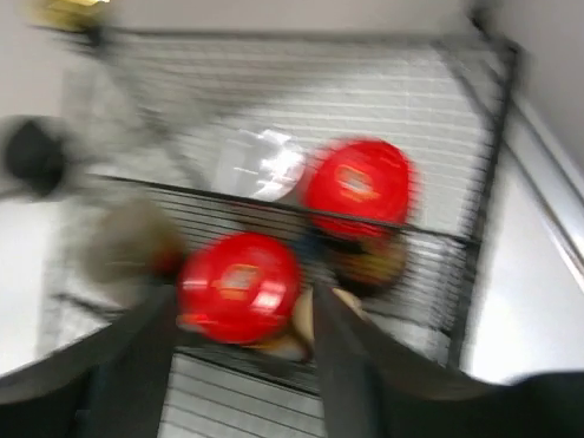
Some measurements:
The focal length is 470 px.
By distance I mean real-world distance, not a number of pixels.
For the log: distance between point (411, 104) and point (336, 391)? Roughly is fine. approx 47 centimeters
how far away is point (363, 324) from the camera in this shot
Roughly is fine. It's roughly 11 centimeters from the lens.
Depth of point (280, 417) from the viewer? Roughly is fine. 38 centimeters from the camera.
Depth to point (336, 391), please. Roughly is fine. 10 centimeters or so.
For this image, is point (411, 104) less than 69 centimeters away from the camera? Reply YES or NO. YES
From where this photo was taken, how far away is point (371, 435)? Roughly is fine. 7 centimeters.
